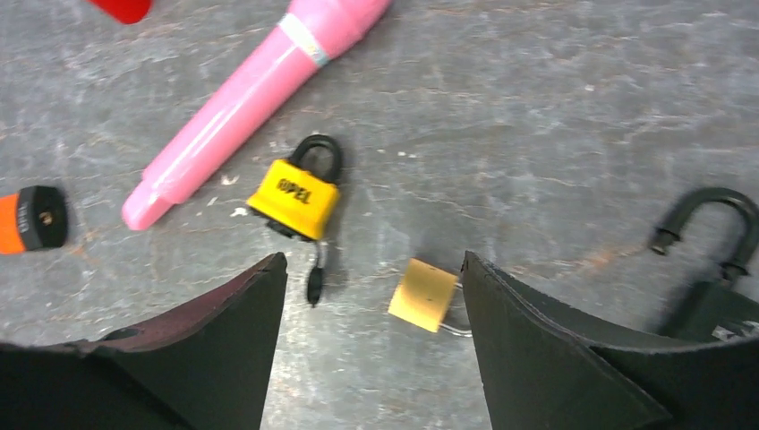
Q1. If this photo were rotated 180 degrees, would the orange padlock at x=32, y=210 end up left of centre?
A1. no

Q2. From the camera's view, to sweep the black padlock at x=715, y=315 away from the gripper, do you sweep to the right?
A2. yes

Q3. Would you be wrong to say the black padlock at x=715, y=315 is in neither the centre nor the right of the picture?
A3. yes

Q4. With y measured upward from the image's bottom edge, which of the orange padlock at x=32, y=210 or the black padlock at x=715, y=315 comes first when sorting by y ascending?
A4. the black padlock

